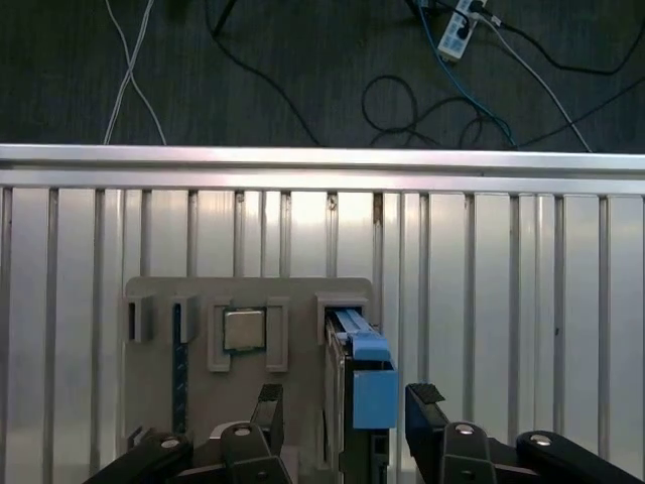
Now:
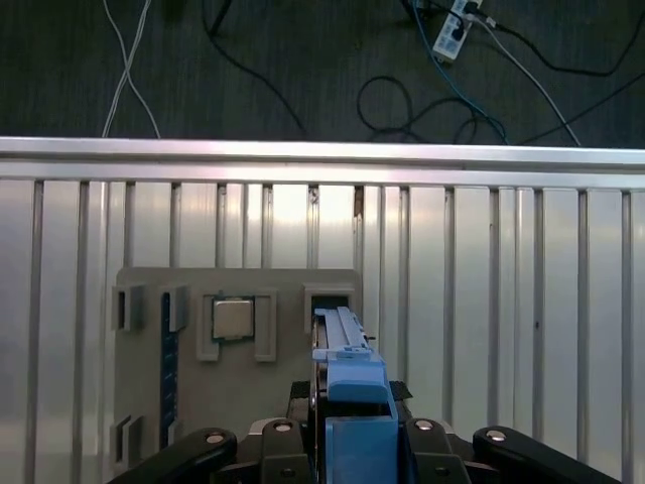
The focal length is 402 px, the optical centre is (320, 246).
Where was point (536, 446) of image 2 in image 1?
on the gripper
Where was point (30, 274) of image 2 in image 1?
[46, 284]
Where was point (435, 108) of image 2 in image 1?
[440, 107]
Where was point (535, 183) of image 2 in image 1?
[556, 189]
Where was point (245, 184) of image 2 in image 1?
[263, 191]
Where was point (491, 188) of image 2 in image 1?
[511, 194]
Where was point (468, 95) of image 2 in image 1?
[473, 94]
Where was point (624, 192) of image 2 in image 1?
[643, 197]
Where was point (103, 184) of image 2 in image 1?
[119, 191]
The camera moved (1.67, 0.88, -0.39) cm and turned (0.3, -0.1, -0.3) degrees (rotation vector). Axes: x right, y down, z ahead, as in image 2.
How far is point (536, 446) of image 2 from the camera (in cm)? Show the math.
Match in image 1: it moves with the camera, so can't triangulate
Depth by eye ≈ 10.5 cm
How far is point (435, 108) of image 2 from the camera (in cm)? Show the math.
Match in image 1: (440, 107)
Lens distortion: small
Without the rotation = (440, 107) rotated by (-0.3, 0.1, 0.3) degrees = (441, 110)
Shift in x = 441 − 435 = 6 px, too small to triangulate
Depth by eye ≈ 120.1 cm
